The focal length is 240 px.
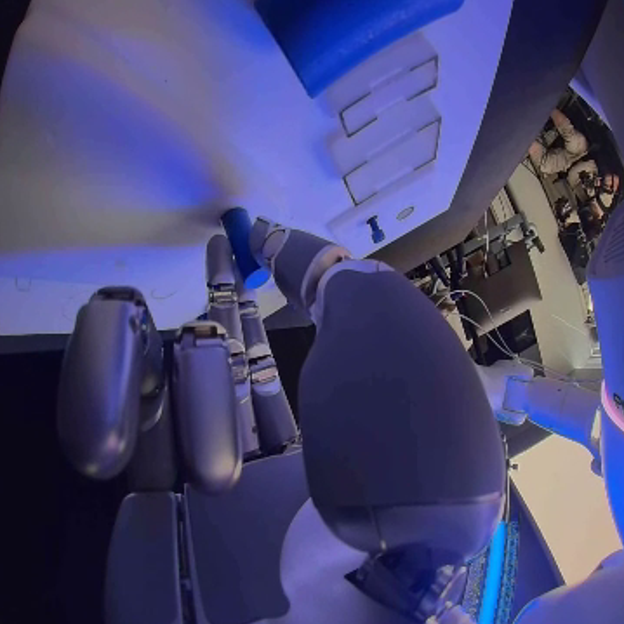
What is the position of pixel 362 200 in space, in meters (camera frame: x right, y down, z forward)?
(0.036, -0.064, 0.159)

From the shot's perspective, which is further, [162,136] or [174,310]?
[174,310]

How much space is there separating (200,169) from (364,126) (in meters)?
0.09

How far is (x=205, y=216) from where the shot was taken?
13.5cm

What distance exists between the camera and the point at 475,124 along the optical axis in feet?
0.48

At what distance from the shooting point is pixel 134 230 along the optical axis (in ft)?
0.36

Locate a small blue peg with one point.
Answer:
[245,242]

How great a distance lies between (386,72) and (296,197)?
3.59 inches

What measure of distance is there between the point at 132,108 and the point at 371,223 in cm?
20.9

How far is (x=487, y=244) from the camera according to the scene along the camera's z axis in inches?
47.84

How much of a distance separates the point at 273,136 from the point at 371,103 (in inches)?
1.99

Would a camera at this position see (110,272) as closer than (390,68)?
No

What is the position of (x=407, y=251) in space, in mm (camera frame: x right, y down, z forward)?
(204, -104, 470)

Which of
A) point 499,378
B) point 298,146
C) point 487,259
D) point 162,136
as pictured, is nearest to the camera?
point 162,136

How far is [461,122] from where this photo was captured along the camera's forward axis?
0.14 meters

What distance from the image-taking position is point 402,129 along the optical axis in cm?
11.2

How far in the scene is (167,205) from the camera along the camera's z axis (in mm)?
110

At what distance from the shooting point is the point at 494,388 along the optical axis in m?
0.40
